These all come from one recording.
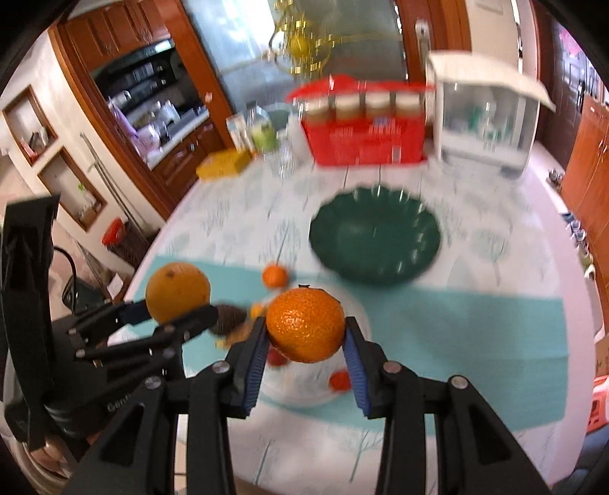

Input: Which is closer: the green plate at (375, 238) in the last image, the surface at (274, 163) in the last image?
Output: green plate at (375, 238) in the last image
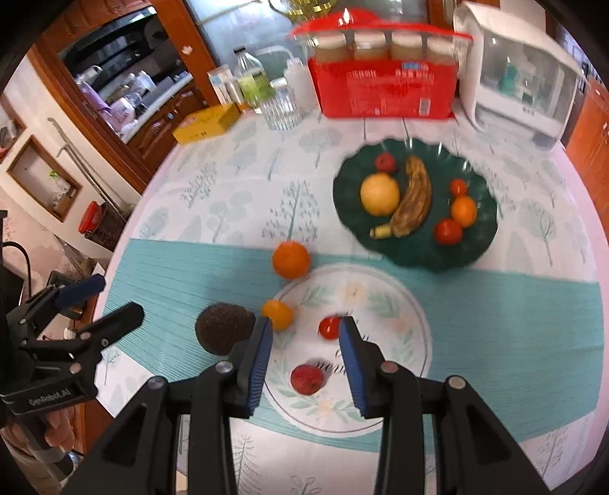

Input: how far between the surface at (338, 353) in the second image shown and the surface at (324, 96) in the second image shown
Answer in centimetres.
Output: 44.9
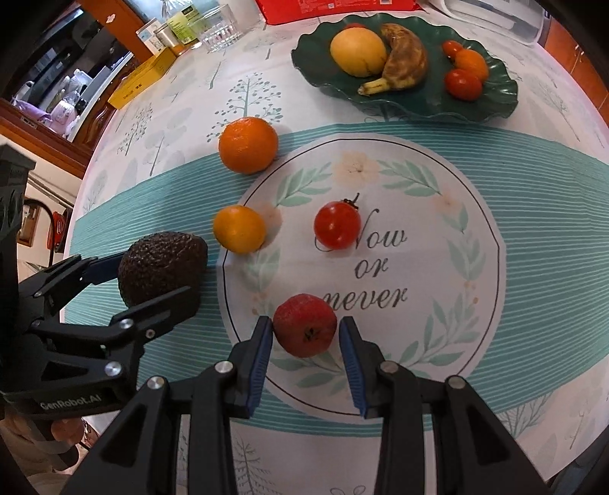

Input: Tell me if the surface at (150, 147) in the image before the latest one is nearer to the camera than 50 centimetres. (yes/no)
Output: No.
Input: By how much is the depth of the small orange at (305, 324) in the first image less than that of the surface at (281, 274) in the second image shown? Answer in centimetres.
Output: 17.7
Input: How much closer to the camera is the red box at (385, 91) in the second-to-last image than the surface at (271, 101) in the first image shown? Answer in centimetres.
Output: 30.9
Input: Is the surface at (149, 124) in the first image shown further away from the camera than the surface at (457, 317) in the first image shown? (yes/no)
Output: Yes.
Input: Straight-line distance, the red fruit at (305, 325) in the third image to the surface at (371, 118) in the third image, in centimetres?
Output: 16.6
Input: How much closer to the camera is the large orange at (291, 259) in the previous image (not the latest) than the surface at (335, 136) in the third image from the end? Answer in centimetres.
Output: 21.1
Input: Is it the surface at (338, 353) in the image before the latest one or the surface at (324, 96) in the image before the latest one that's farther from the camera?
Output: surface at (324, 96) in the image before the latest one
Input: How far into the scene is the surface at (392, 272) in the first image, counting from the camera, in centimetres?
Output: 35.8
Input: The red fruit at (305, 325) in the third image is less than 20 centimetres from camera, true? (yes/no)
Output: Yes.
